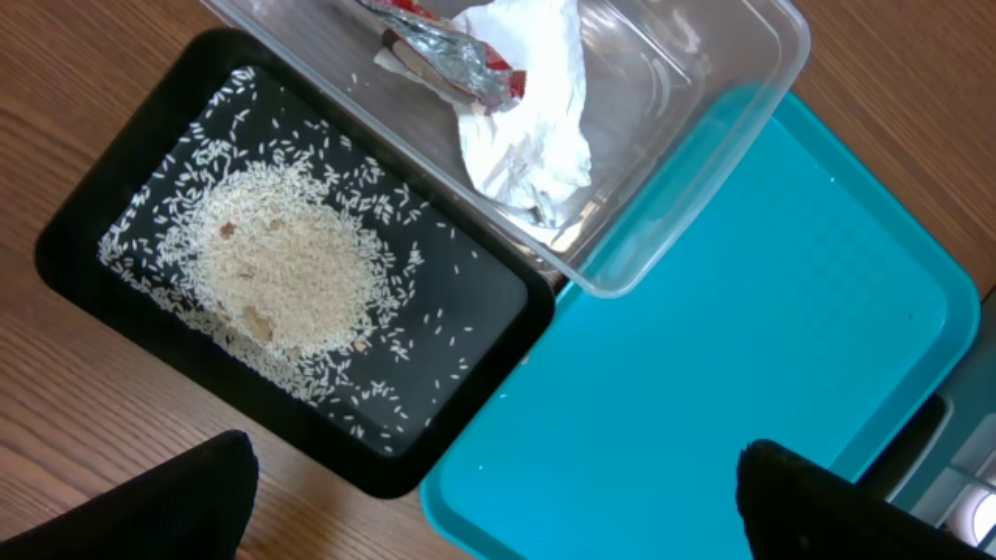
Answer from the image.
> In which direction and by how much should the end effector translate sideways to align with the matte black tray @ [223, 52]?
175 mm to the left
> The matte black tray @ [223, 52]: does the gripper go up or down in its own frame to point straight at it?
up
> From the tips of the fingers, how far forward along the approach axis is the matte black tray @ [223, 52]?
277 mm
